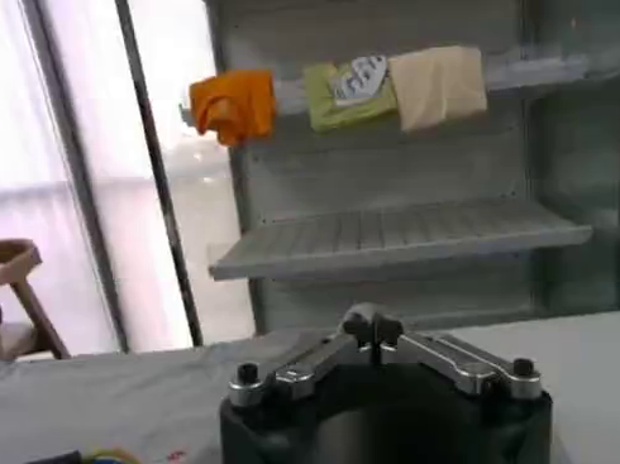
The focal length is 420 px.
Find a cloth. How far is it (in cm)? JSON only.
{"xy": [437, 75], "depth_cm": 89.3}
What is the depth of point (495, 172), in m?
1.294
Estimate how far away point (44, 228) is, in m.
1.687
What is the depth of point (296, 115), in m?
0.938
